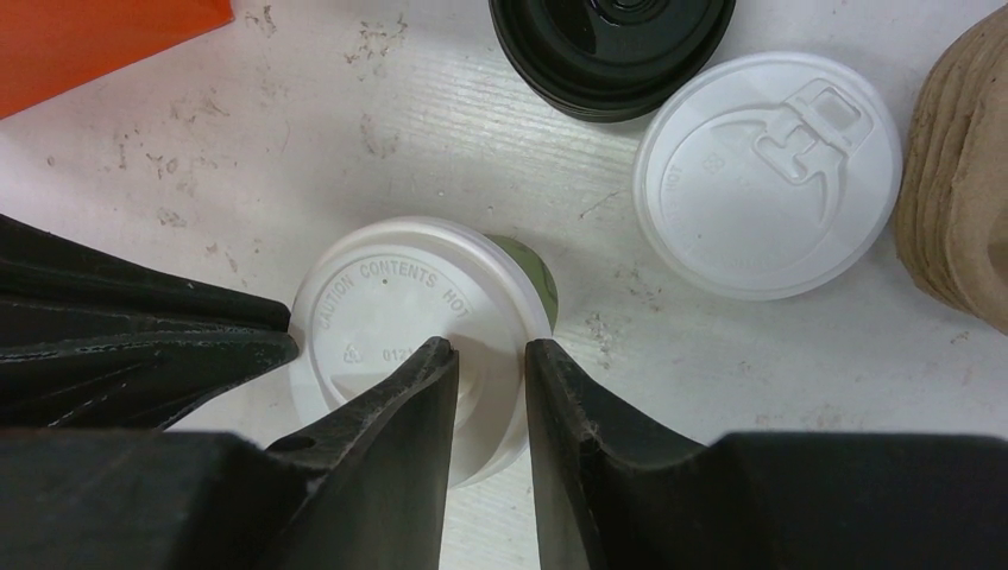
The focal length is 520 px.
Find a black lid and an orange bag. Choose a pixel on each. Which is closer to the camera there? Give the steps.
Black lid: pixel (603, 54), depth ≈ 17.4 cm
Orange bag: pixel (71, 40), depth ≈ 26.7 cm
Compare the depths: 17.4 < 26.7
Closer: black lid
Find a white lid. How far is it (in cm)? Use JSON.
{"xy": [768, 171], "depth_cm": 18.0}
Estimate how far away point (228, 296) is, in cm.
15.2
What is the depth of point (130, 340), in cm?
12.4
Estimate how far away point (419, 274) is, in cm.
15.0
